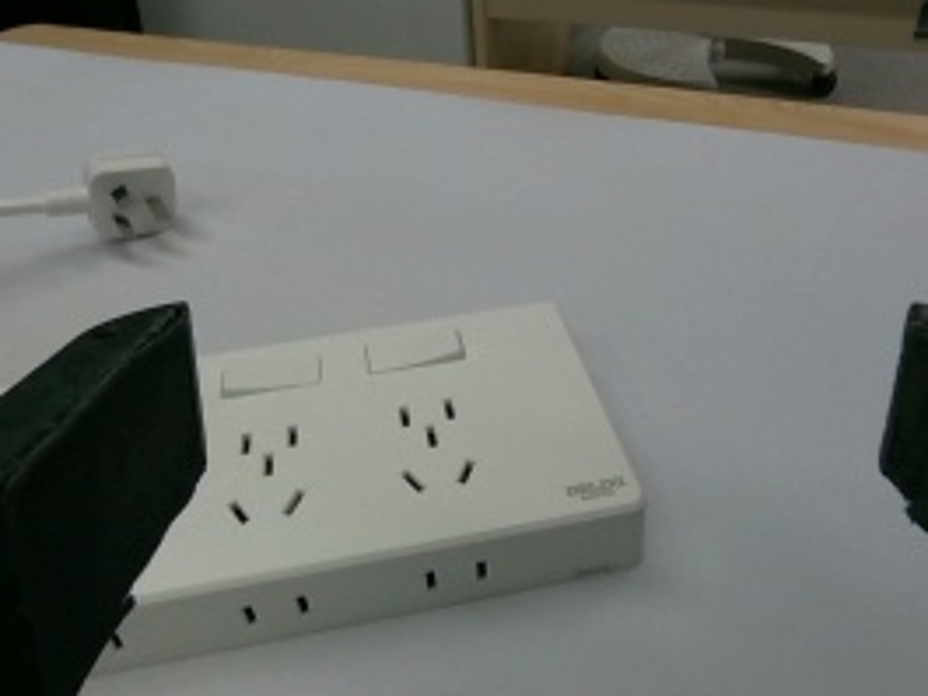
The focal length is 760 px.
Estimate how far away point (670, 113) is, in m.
0.463
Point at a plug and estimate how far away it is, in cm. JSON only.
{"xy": [131, 180], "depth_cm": 32.8}
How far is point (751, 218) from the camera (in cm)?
32.9
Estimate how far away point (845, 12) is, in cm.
126.5
